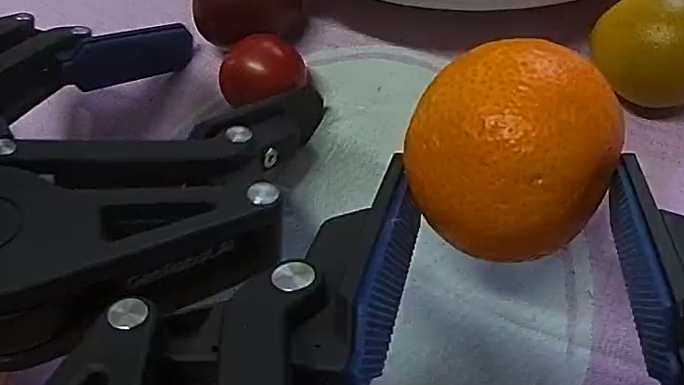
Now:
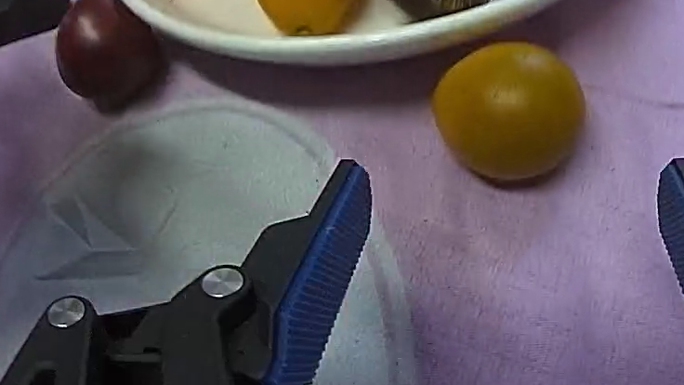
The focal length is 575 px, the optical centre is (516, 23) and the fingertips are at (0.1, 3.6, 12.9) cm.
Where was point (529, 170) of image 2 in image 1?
[677, 99]
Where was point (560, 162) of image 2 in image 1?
out of view
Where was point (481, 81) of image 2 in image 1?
[640, 20]
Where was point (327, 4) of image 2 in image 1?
out of view
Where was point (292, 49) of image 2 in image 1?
out of view
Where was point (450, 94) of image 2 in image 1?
[611, 31]
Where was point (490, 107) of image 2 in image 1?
[651, 42]
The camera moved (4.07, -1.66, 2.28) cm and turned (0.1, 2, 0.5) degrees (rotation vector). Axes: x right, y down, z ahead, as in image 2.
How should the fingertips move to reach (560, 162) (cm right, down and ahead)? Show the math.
In image 1: out of view, so can't triangulate
Depth by eye ≈ 15.1 cm
Right of the camera = (x - centre x) * depth / focal length = (560 - 516) * 15.1 / 575 = 1.2 cm
Down from the camera = (y - centre y) * depth / focal length = (162 - 23) * 15.1 / 575 = 3.7 cm
Offset = (right, down, depth) - fingertips = (1.2, 3.7, 15.1) - (0.1, 3.6, 12.9) = (1.1, 0.1, 2.2) cm
Would closing now pinch that exact spot? no
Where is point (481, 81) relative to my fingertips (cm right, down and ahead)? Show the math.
In image 1: (640, 20)
Lens distortion: small
Without the rotation = (640, 20) rotated by (-0.1, -2, -0.5) degrees = (619, 20)
Disparity in x = 619 - 481 = 138 px
Pixels from centre = 619 - 516 = 103 px
Depth = (focal length * move right - pixels from centre * move ahead) / disparity = (575 * 4.07 - 103 * 2.28) / 138 = (2340.25 - 234.84) / 138 = 2105.41 / 138 = 15.3 cm
Right of the camera = (x - centre x) * depth / focal length = (481 - 516) * 15.3 / 575 = -0.9 cm
Down from the camera = (y - centre y) * depth / focal length = (81 - 23) * 15.3 / 575 = 1.5 cm
Offset = (right, down, depth) - fingertips = (-0.9, 1.5, 15.3) - (0.1, 3.6, 12.9) = (-1.0, -2.1, 2.4) cm
Would closing now pinch that exact spot? no
